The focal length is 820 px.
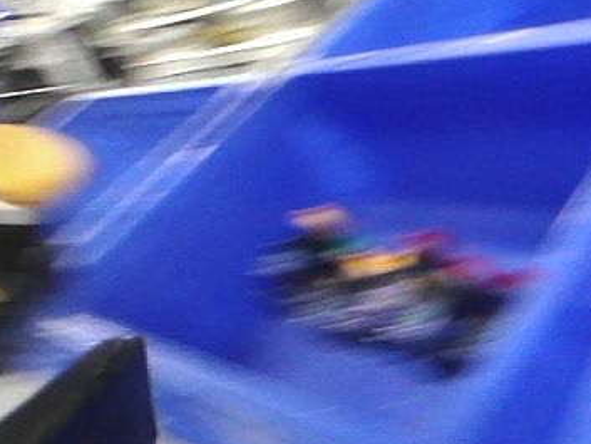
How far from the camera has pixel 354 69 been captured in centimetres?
68.6

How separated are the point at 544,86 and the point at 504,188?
0.13 metres

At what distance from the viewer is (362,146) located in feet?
2.50

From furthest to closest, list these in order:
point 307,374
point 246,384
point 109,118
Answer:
point 109,118 → point 307,374 → point 246,384

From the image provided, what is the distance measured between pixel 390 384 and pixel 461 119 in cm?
21.2

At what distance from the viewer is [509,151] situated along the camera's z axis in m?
0.63

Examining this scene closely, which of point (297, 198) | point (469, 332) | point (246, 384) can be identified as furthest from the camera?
point (297, 198)

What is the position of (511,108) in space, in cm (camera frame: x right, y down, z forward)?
(16.0, -8.4, 59.5)

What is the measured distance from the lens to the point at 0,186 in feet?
0.83

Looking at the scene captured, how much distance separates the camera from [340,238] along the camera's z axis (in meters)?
0.73

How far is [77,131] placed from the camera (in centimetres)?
112.7

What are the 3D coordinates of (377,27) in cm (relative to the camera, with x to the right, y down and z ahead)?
(8.4, -20.1, 83.7)

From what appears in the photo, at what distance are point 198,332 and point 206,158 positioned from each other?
14.9cm

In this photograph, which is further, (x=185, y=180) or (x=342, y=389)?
(x=185, y=180)

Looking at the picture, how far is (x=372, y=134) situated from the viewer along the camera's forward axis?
2.417 ft

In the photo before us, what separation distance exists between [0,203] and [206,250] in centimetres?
47.2

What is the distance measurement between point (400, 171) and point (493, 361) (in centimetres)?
43.0

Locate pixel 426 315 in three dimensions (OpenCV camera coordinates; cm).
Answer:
(8.7, 6.3, 54.9)

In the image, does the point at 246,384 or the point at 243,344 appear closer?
the point at 246,384

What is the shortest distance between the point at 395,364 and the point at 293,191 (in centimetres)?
22.6

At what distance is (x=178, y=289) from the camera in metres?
0.71

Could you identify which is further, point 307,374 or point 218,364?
point 218,364

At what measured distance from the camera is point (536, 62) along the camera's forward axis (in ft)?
1.79
